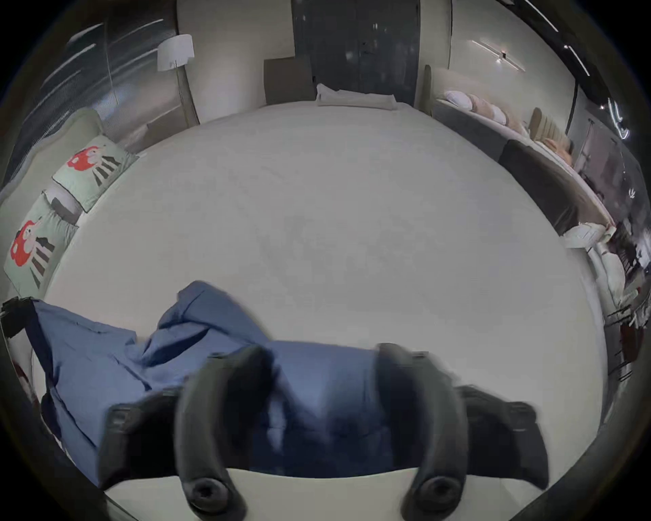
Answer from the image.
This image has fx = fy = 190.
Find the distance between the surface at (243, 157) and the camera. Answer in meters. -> Around 0.307 meters
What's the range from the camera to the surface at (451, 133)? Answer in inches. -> Around 16.9 inches
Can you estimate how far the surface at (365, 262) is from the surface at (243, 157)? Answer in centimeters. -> Around 30.7 centimeters
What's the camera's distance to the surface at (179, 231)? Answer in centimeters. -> Around 19.8 centimeters
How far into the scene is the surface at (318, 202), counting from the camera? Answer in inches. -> Around 8.2 inches
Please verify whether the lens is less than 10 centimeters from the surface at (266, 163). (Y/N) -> N
